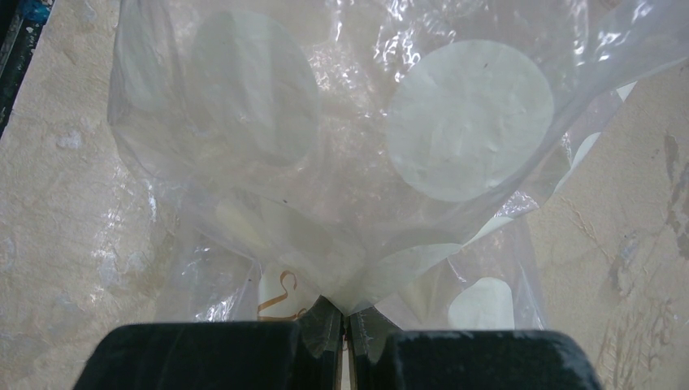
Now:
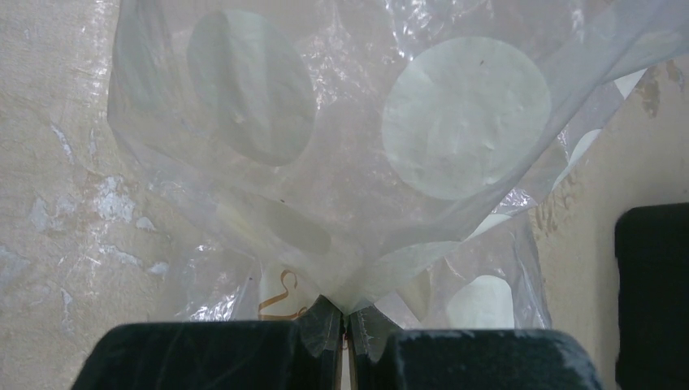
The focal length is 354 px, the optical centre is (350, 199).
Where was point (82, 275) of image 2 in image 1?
hidden
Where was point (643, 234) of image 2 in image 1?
out of view
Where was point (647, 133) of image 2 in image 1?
out of view
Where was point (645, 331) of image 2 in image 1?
out of view
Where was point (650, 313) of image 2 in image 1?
out of view
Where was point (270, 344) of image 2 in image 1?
on the gripper
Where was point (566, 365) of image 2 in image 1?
on the gripper
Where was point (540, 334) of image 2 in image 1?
on the gripper
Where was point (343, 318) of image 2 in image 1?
on the gripper
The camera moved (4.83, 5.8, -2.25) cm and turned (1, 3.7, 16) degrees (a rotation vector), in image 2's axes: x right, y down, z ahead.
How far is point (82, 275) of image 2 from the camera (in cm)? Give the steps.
Same point in image 1: hidden, so can't triangulate
Estimated depth ≈ 18.0 cm
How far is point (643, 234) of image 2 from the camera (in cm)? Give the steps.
Same point in image 1: out of view, so can't triangulate
Estimated depth ≈ 27.7 cm
